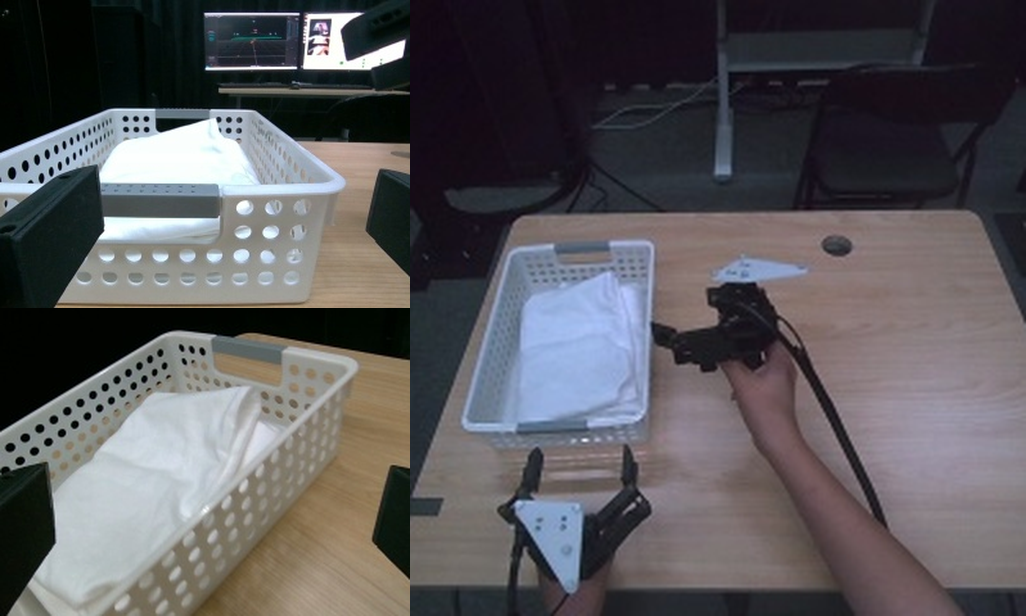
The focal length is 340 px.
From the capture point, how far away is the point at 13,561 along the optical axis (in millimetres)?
69

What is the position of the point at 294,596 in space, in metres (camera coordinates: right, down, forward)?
(0.055, 0.083, 0.215)

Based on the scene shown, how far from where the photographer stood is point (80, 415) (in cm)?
32.3

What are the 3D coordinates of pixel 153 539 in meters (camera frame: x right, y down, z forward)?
(-0.035, 0.051, 0.224)

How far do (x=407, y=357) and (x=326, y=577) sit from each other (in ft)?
5.733

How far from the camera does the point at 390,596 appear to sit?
20.5 centimetres

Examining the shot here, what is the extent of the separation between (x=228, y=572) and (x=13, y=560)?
0.174m

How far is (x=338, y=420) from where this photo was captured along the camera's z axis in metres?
0.258

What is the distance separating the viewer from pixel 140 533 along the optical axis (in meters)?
0.230

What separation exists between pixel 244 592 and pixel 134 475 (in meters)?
0.119

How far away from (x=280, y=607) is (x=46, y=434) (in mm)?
243

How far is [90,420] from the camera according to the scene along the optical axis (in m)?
0.332

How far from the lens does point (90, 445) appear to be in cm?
33.9

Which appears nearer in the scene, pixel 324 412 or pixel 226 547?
pixel 226 547

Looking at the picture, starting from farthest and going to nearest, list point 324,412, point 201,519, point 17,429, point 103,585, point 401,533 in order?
point 17,429
point 324,412
point 103,585
point 201,519
point 401,533

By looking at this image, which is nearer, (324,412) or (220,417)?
(324,412)

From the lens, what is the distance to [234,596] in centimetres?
22.1

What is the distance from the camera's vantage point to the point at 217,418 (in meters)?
0.267

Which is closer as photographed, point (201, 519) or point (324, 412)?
point (201, 519)

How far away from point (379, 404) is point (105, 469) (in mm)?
261

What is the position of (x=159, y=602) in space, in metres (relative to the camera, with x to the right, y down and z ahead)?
(-0.024, 0.075, 0.179)

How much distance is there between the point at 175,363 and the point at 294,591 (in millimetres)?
266

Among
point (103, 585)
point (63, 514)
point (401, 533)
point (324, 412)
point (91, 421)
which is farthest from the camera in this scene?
point (91, 421)
